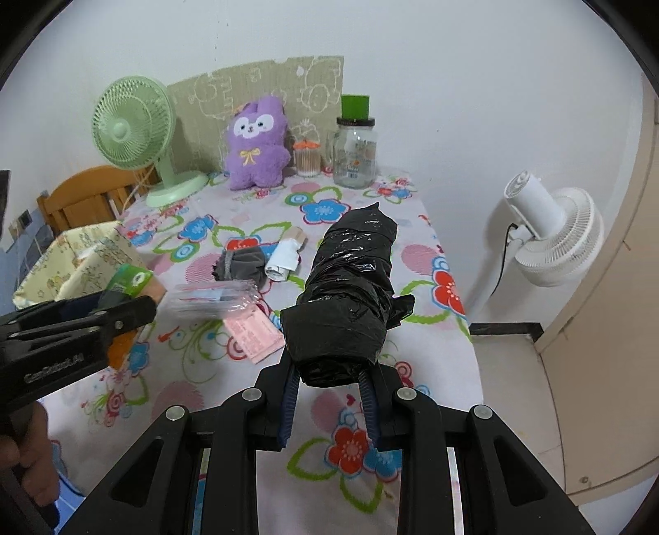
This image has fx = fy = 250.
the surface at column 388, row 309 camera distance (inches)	4.6
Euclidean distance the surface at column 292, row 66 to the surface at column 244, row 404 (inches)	24.3
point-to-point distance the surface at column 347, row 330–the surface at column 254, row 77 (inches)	24.2
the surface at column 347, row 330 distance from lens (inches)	3.6
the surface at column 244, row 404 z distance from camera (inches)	2.8
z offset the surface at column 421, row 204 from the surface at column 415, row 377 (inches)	9.0
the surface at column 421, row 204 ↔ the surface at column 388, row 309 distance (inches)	15.0
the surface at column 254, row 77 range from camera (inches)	16.6
